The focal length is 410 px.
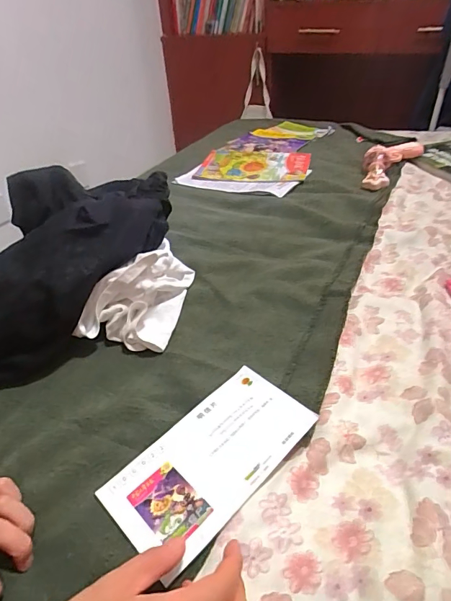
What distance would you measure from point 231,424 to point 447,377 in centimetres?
25.6

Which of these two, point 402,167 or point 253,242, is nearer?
point 253,242

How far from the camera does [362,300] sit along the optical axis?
587 millimetres

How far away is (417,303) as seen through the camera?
598mm

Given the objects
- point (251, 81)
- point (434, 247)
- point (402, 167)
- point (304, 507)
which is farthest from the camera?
point (251, 81)

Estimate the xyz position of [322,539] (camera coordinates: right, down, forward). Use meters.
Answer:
(0.081, 0.201, 0.342)

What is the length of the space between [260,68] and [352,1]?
381mm

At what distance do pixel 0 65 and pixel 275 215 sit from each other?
1.26 metres

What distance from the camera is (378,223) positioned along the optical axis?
76.9 cm

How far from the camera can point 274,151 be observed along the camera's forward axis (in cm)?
113.9

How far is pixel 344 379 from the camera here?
47.5 centimetres

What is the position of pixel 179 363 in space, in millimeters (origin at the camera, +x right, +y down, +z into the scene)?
(-57, 79, 507)

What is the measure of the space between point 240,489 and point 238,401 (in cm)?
9.5

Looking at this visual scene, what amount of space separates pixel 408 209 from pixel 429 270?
8.87 inches

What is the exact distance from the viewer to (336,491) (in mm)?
380

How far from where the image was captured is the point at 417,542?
0.33 meters

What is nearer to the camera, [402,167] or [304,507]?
[304,507]

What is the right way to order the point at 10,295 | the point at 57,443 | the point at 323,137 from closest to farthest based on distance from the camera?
the point at 57,443 → the point at 10,295 → the point at 323,137

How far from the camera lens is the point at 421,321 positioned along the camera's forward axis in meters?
0.56

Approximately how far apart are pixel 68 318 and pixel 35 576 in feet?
0.84

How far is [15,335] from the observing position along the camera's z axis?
467mm

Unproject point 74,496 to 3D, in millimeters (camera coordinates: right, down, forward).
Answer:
(-144, 187, 388)
